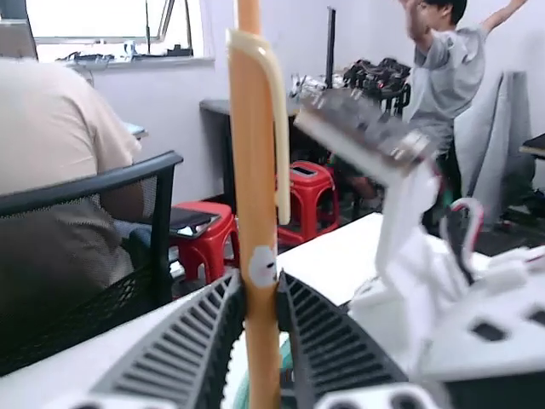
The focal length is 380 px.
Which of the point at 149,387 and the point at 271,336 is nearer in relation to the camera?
the point at 149,387

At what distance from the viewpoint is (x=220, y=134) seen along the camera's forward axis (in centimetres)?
259.8

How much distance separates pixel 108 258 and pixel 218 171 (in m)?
2.018

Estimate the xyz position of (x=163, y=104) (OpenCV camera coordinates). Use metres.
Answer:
(-0.655, -0.611, 2.308)

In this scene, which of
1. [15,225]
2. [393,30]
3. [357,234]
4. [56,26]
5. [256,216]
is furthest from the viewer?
[393,30]

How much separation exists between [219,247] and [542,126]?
190.6 centimetres

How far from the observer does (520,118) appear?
1925mm

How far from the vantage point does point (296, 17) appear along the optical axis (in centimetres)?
266.6

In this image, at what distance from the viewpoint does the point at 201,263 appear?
1529mm

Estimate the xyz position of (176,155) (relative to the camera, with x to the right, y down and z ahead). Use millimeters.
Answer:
(-165, -88, 663)

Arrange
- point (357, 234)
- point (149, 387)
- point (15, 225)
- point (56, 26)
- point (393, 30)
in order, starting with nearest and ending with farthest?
point (149, 387), point (15, 225), point (357, 234), point (56, 26), point (393, 30)

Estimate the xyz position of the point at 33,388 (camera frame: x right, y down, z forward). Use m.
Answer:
(-0.272, 0.208, 0.437)

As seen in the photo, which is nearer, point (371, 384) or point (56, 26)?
point (371, 384)

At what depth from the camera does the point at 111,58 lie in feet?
6.889

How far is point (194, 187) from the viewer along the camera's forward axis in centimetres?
258.5

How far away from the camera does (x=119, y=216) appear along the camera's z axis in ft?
2.128

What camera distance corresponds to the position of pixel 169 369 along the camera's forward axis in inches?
3.38

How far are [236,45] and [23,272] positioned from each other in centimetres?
59.9

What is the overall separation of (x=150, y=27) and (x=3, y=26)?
815 millimetres

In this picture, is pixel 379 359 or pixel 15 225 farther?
pixel 15 225

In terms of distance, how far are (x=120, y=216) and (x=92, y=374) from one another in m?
0.271

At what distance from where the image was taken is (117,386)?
8.1 centimetres

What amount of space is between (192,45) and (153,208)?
1936 mm
